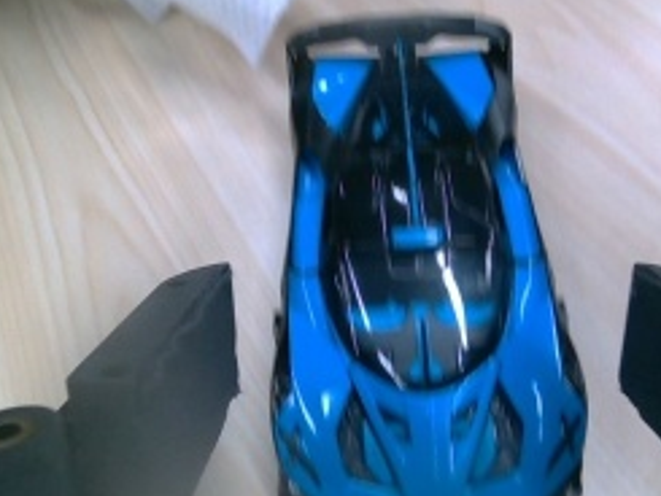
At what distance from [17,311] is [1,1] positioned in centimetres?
16.5

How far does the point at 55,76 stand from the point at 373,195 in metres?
0.155

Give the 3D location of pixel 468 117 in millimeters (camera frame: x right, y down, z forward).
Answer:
(38, -36, 158)

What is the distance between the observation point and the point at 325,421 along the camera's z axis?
12.1 centimetres

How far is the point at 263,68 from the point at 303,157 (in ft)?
0.266

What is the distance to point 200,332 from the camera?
0.081 metres

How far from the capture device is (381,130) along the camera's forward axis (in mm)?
157

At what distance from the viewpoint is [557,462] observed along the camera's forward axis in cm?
11.5

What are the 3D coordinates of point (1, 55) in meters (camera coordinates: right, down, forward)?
(-0.130, -0.077, 0.245)

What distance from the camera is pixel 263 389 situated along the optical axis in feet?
0.498

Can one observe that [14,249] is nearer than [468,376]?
No

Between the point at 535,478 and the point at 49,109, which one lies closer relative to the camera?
the point at 535,478

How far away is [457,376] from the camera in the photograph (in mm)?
121

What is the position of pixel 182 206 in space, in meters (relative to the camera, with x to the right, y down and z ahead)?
(-0.046, -0.013, 0.190)

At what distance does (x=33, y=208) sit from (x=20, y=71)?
0.074 metres

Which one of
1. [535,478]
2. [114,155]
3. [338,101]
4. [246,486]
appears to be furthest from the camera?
[114,155]

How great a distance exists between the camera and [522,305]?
127 millimetres

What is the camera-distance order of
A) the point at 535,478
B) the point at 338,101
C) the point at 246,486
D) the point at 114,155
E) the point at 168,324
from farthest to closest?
the point at 114,155
the point at 338,101
the point at 246,486
the point at 535,478
the point at 168,324

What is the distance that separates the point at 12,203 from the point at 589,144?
0.625 feet

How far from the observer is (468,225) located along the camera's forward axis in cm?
13.7

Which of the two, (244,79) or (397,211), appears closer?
(397,211)

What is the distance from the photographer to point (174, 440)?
0.238ft

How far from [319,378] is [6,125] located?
165 mm
